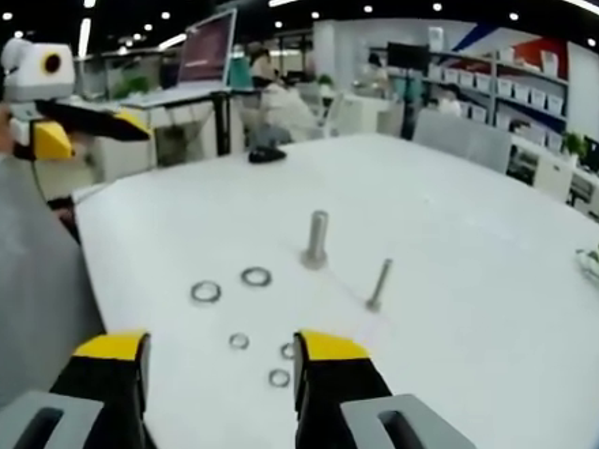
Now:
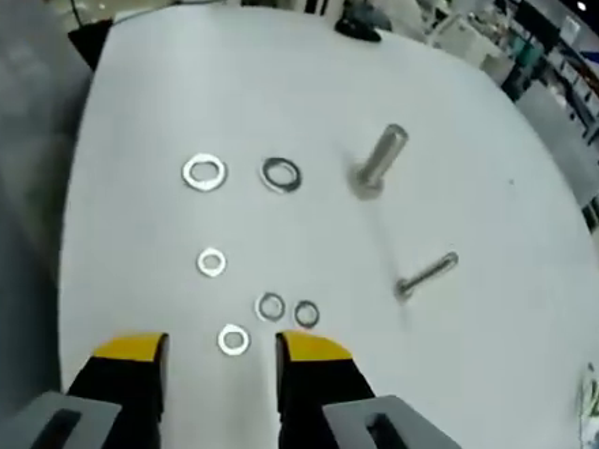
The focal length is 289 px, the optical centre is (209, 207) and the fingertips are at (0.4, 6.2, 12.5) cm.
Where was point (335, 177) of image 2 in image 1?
[292, 264]
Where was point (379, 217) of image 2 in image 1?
[333, 274]
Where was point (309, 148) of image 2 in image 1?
[266, 254]
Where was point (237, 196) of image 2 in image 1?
[233, 299]
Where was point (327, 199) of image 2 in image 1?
[292, 280]
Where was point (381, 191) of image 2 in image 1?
[327, 257]
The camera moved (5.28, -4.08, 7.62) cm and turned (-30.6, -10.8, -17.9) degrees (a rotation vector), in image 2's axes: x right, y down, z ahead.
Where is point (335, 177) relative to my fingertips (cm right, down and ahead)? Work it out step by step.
In image 1: (292, 264)
Lens distortion: too large to triangulate
Depth by eye ≈ 23.4 cm
Right of the camera ≈ 10.9 cm
Down from the camera ≈ -2.6 cm
Offset = (right, down, depth) - fingertips = (10.9, -2.6, 23.4) - (0.4, 6.2, 12.5) = (10.5, -8.8, 10.9) cm
Would the fingertips close on that exact spot? no
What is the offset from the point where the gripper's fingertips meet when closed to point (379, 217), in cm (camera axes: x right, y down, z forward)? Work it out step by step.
In image 1: (333, 274)
Lens distortion: too large to triangulate
Depth by eye ≈ 21.3 cm
Right of the camera ≈ 14.2 cm
Down from the camera ≈ 0.8 cm
Offset = (right, down, depth) - fingertips = (14.2, 0.8, 21.3) - (0.4, 6.2, 12.5) = (13.8, -5.4, 8.8) cm
Would the fingertips close on that exact spot? no
